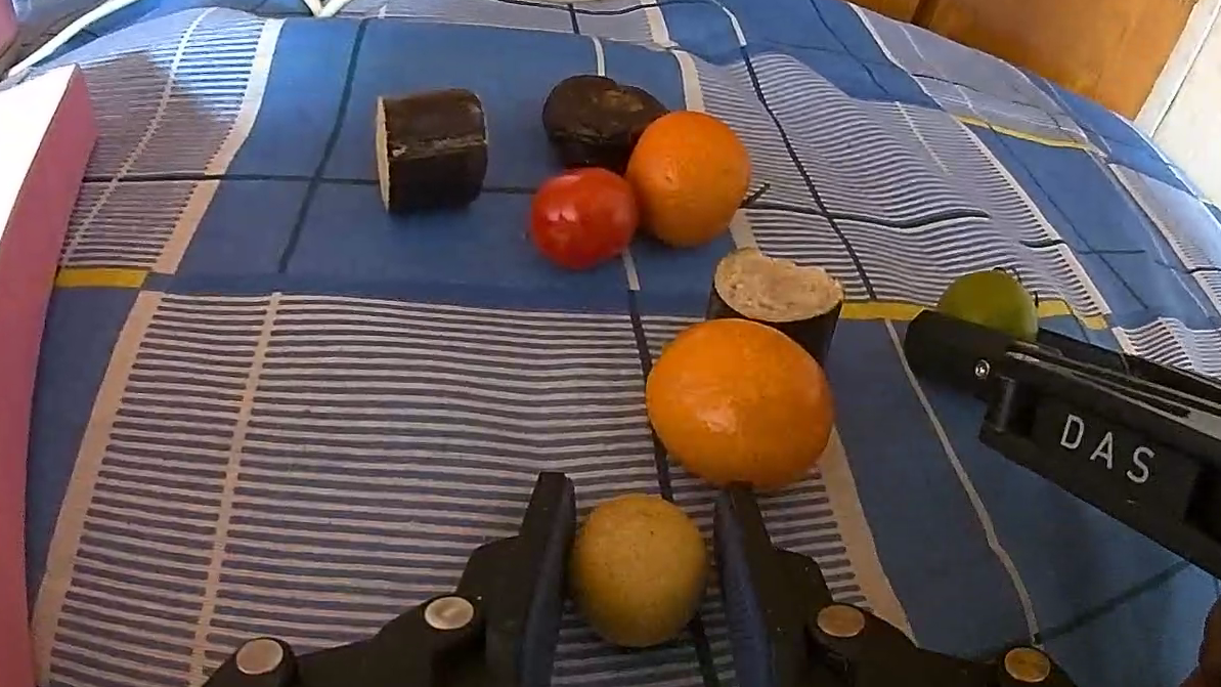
**Would a hand coming straight in from the right edge of the frame pass the green tomato located at (990, 305)'s horizontal position before reaching the small yellow-brown fruit located at (639, 568)'s?**
yes

**If a finger tracing straight across the picture must touch the green tomato located at (990, 305) before the small yellow-brown fruit located at (639, 568), does it start from the right or left?**
right

**Discarding the one that sits lower in the picture, which of the small yellow-brown fruit located at (639, 568) or the red tomato located at (582, 215) is kept?**
the red tomato

